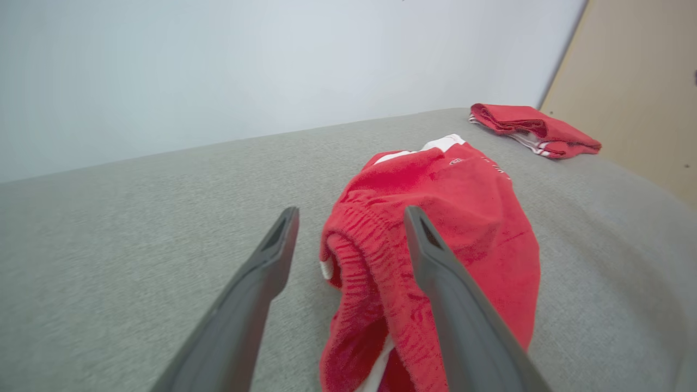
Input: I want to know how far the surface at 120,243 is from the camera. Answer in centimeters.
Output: 19.5
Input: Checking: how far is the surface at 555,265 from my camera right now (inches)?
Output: 8.8
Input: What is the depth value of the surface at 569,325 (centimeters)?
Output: 18.2
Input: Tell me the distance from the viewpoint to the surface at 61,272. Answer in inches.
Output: 6.7
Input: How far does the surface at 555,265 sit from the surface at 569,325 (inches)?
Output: 2.1
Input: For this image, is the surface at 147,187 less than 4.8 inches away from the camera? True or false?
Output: false
